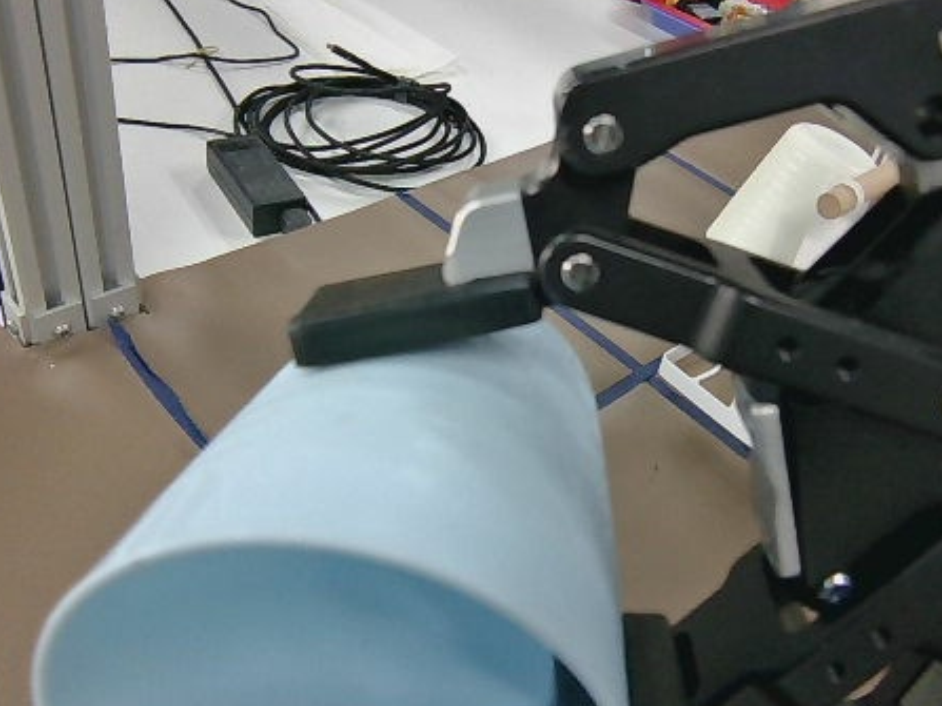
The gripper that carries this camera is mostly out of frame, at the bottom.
Prompt: Which way is the cup from the gripper, left or right?
Response: Left.

